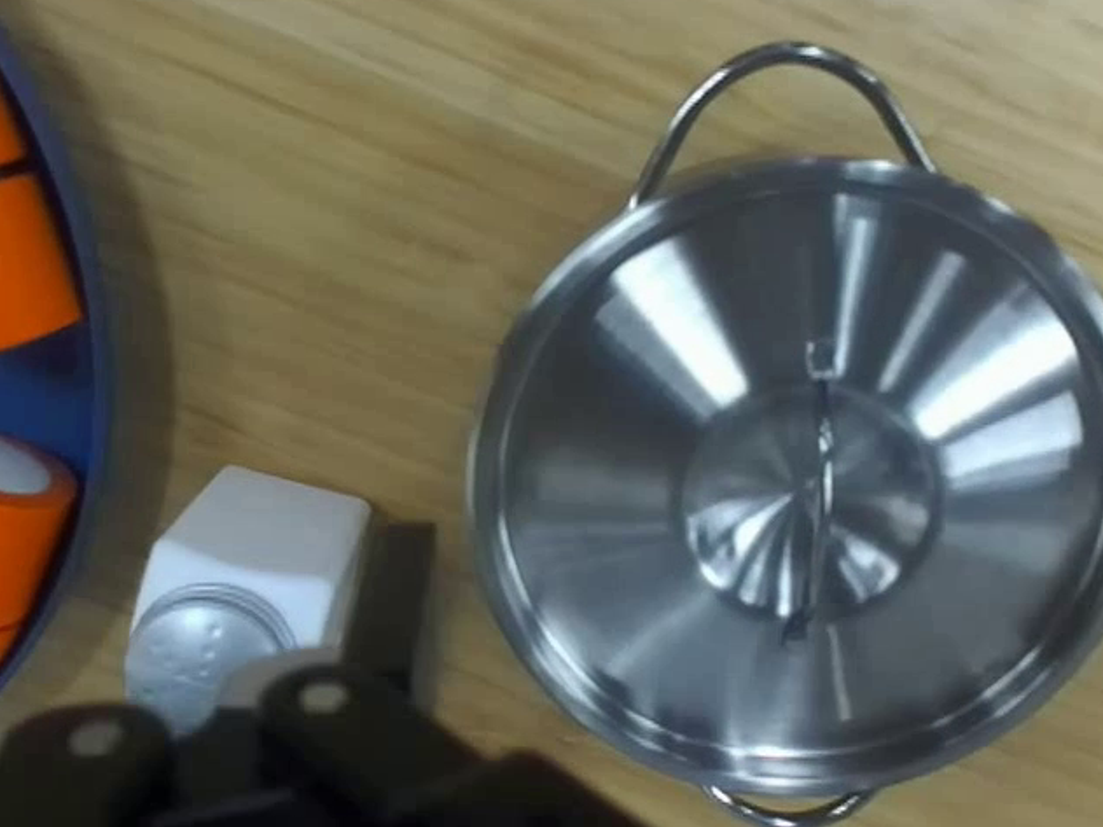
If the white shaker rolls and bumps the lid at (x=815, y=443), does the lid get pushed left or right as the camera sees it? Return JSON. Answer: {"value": "right"}
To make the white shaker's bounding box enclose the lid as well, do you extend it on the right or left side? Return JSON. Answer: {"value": "right"}
